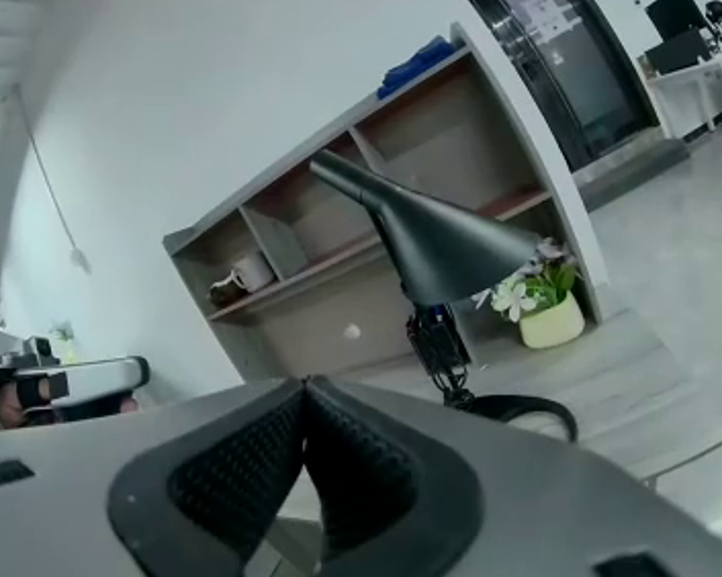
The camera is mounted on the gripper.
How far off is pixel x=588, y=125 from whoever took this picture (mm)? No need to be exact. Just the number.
2529
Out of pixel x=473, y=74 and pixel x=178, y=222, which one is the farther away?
pixel x=178, y=222
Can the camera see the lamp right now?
Yes
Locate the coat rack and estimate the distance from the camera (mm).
Not in view
